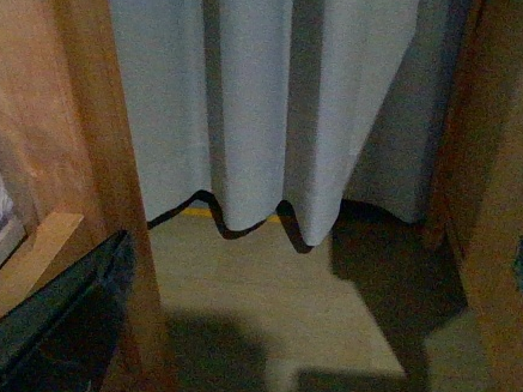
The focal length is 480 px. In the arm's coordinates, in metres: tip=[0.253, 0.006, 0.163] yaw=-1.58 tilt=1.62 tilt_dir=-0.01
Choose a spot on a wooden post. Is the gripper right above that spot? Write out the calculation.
Wooden post: at (29, 95)
Going straight down, the gripper lands: below the picture
Error right in the picture ~ -0.158 m
Error up in the picture ~ 0.191 m
Picture right, in the arm's axes = (cos(yaw), sin(yaw)) = (cos(-1.58), sin(-1.58)) = (-0.009, -1.000)
Picture up, in the arm's axes = (-sin(yaw), cos(yaw)) = (1.000, -0.009)
Move = error right * picture right + error up * picture up = -0.158 * (-0.009, -1.000) + 0.191 * (1.000, -0.009) = (0.192, 0.156) m
Target = tip + move = (0.253, 0.006) + (0.192, 0.156) = (0.445, 0.162) m
Distance to move = sqrt(0.192**2 + 0.156**2) = 0.247 m
Lined up (within 0.02 m)? 0.247 >= 0.02, so no
